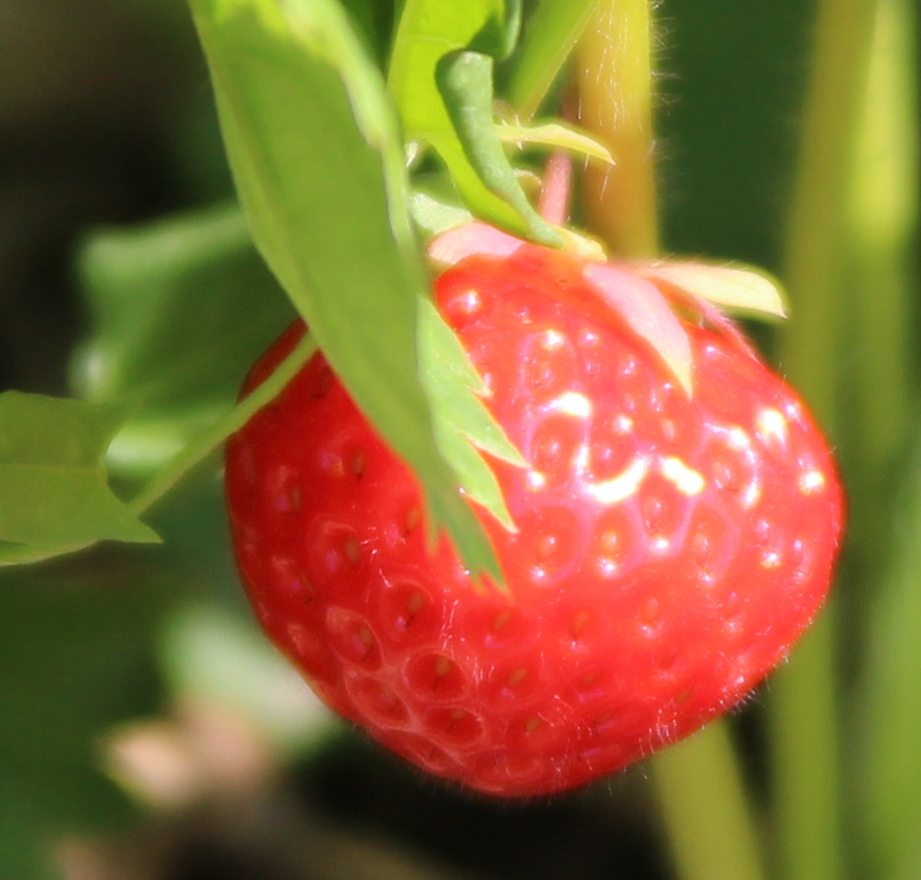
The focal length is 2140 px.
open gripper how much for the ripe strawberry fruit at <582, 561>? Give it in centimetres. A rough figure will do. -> 3
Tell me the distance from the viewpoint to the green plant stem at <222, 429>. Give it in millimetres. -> 98
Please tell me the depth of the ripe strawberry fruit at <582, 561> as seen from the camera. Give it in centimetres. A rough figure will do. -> 10
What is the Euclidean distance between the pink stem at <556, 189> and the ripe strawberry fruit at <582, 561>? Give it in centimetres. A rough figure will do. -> 2
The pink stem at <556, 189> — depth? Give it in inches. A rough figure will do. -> 4
